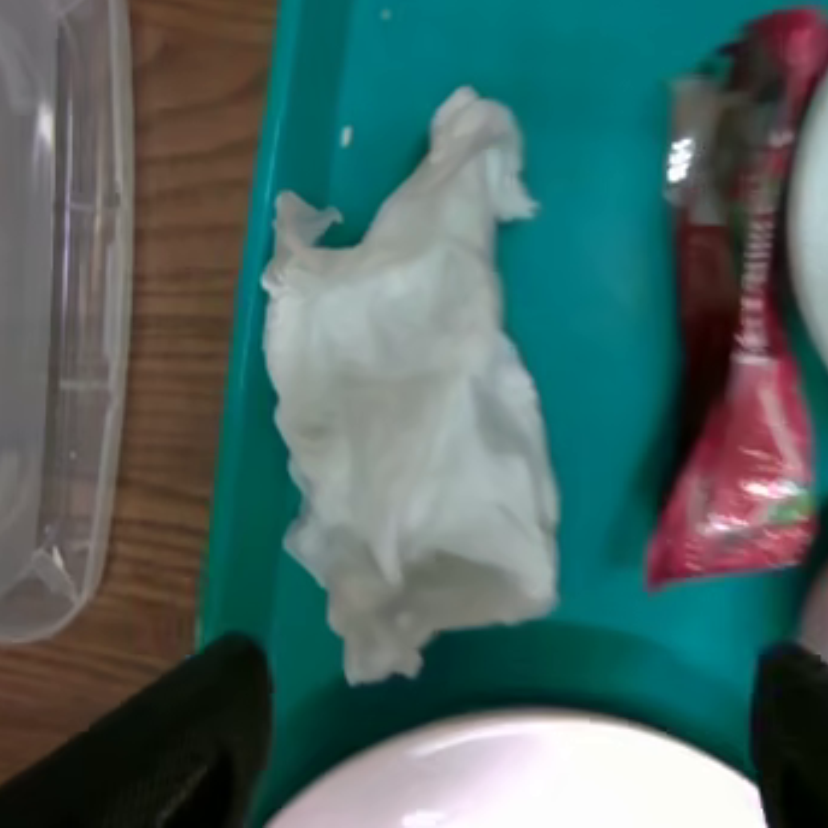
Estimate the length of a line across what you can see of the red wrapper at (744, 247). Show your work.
Physical size ≈ 13.1 cm
Edges: (728, 573), (756, 22)
Size in the image = √((756 - 728)² + (573 - 22)²) = 552 px
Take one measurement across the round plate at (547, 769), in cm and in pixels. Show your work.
Physical size ≈ 10.4 cm
Edges: (335, 769), (730, 769)
Size in the image = 730 - 335 = 395 px
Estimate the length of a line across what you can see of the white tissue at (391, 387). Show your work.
Physical size ≈ 6.2 cm
Edges: (279, 397), (528, 376)
Size in the image = √((528 - 279)² + (397 - 376)²) = 250 px
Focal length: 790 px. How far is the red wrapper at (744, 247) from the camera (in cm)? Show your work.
Depth = focal length × physical size / size in the image = 790 × 13.1 / 552 = 18.7 cm
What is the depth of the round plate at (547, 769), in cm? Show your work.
Depth = focal length × physical size / size in the image = 790 × 10.4 / 395 = 20.8 cm
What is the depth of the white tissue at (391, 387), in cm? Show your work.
Depth = focal length × physical size / size in the image = 790 × 6.2 / 250 = 19.6 cm
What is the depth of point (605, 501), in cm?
21.7
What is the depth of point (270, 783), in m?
0.226
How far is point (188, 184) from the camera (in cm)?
21.0
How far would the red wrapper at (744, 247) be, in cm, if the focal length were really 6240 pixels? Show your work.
Depth = focal length × physical size / size in the image = 6240 × 13.1 / 552 = 148.1 cm
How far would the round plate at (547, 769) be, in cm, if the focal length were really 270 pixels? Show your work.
Depth = focal length × physical size / size in the image = 270 × 10.4 / 395 = 7.1 cm
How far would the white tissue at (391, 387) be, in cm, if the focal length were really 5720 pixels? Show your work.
Depth = focal length × physical size / size in the image = 5720 × 6.2 / 250 = 141.9 cm
